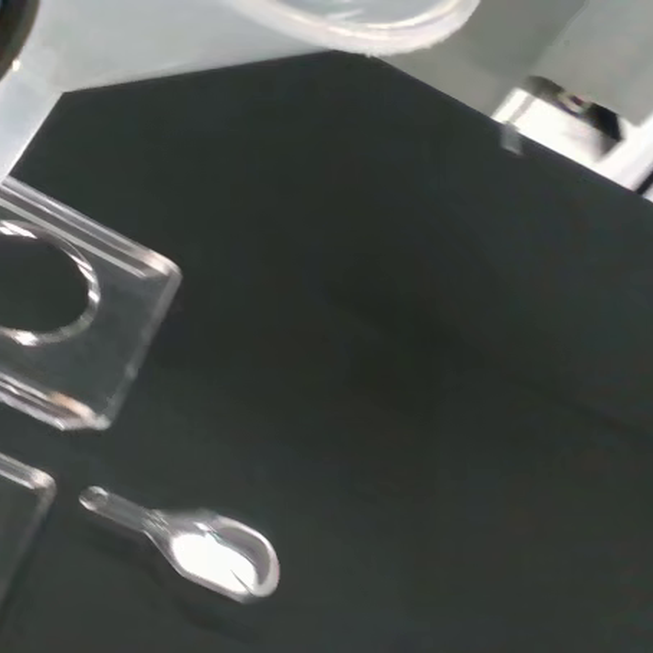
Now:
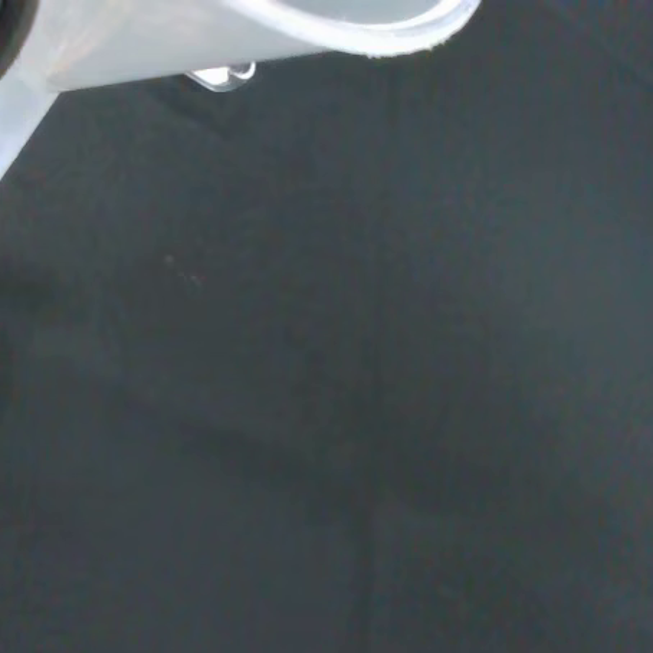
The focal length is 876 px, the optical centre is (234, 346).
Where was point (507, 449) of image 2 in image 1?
out of view
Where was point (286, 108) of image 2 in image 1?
[313, 599]
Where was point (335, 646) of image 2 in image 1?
out of view
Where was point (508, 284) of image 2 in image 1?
out of view
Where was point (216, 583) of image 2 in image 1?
out of view
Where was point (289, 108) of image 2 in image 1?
[315, 599]
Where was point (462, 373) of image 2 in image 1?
out of view
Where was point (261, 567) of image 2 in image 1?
out of view
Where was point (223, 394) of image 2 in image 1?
out of view
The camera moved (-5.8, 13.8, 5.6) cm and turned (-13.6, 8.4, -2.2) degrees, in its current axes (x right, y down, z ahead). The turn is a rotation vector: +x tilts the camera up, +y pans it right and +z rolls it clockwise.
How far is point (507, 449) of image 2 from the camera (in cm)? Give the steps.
Same point in image 1: out of view, so can't triangulate
Estimated depth ≈ 42.6 cm
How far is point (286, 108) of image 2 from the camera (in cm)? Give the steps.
Same point in image 1: (313, 599)
Lens distortion: small
Without the rotation = (313, 599) rotated by (13.6, -8.4, 2.2) degrees = (178, 384)
Shift in y = 384 - 108 = 276 px
Pixels from centre = 384 - 346 = 38 px
Depth = (focal length · move down - pixels from centre · move ahead) / shift = (876 · 13.8 - 38 · 5.6) / 276 = (12088.8 - 212.8) / 276 = 11876 / 276 = 43.0 cm
